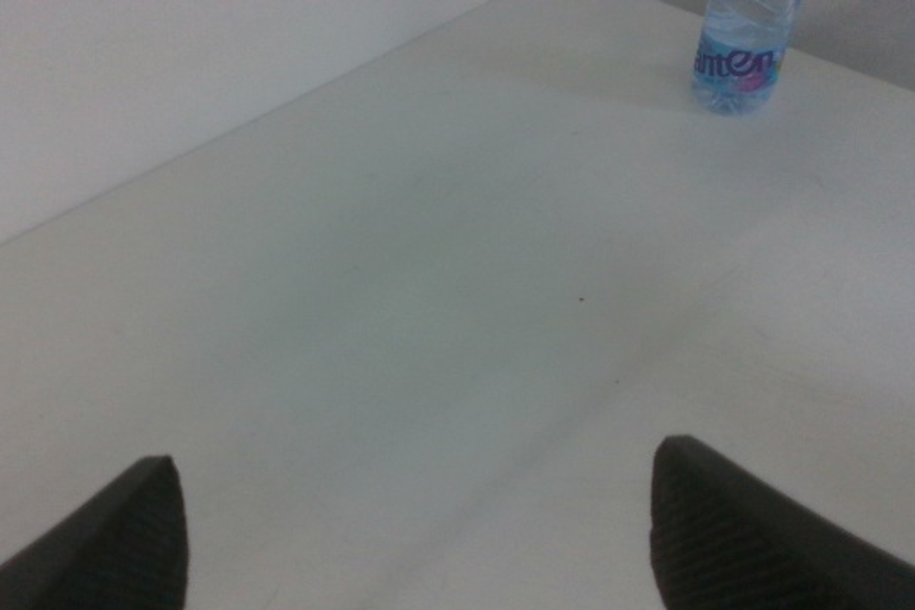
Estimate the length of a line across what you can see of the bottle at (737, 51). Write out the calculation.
True size ≈ 6.0 cm
Opposite edges: (700, 43), (781, 62)
Size in pixels = √((781 − 700)² + (62 − 43)²) = 83 px
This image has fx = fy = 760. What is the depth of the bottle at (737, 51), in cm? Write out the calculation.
Distance = focal length × true size / size in pixels = 760 × 6.0 / 83 = 54.9 cm
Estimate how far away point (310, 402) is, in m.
0.449
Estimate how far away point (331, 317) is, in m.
0.496
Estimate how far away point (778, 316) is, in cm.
46.2
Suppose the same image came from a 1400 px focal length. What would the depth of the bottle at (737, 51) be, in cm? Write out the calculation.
Distance = focal length × true size / size in pixels = 1400 × 6.0 / 83 = 101.2 cm
